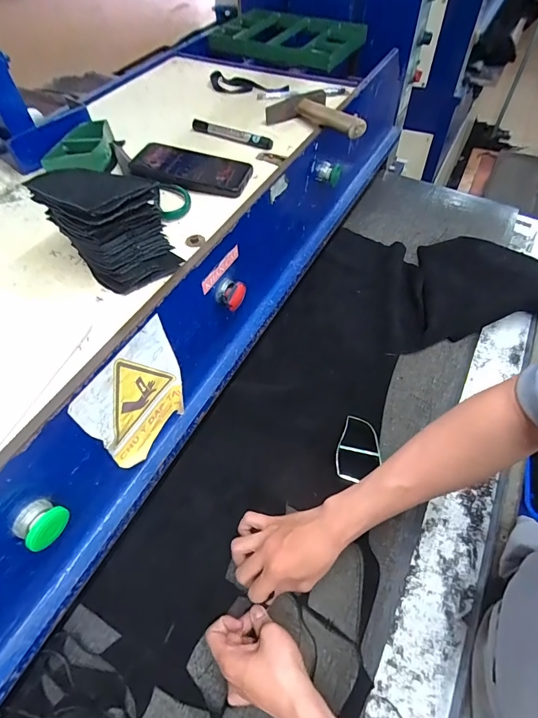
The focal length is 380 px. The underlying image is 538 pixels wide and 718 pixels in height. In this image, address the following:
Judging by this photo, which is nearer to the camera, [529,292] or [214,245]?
[214,245]

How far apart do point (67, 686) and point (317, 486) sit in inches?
15.03

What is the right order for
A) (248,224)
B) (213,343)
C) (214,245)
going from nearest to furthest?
(214,245) < (248,224) < (213,343)

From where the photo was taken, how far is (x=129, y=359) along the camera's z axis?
1.250 feet

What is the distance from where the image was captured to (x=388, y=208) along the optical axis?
3.145 feet

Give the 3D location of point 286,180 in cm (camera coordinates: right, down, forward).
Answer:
(2.4, -25.4, 53.5)

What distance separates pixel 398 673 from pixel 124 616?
0.349 meters

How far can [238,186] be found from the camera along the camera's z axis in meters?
0.504

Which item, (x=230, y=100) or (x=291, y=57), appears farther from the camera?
(x=291, y=57)

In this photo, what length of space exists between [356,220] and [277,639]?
33.55 inches

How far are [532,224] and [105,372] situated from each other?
109.7cm

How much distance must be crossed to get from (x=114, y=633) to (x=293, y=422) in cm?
37.0

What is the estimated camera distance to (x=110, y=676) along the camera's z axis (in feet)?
1.441

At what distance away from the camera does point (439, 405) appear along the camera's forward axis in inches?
25.39

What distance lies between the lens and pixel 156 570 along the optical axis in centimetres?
49.6

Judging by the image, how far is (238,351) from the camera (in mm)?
595

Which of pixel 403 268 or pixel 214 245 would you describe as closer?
pixel 214 245

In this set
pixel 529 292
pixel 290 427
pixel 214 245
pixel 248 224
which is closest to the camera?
pixel 214 245

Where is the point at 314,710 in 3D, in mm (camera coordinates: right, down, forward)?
(42, 325, 348)

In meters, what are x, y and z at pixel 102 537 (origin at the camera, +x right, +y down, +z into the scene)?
(-0.196, 0.210, 0.442)

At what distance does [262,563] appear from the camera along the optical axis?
437mm

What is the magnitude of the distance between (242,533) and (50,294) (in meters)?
0.359

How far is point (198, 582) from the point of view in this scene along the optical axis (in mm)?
497
